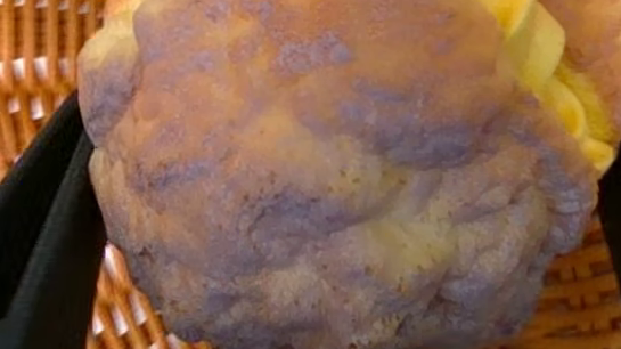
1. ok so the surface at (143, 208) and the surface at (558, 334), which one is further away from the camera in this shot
surface at (558, 334)
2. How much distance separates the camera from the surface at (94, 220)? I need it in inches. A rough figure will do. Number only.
4
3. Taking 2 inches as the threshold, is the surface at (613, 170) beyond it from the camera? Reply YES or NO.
YES
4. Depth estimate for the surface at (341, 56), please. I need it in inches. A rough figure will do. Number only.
3
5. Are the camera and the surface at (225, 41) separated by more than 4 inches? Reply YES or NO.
NO
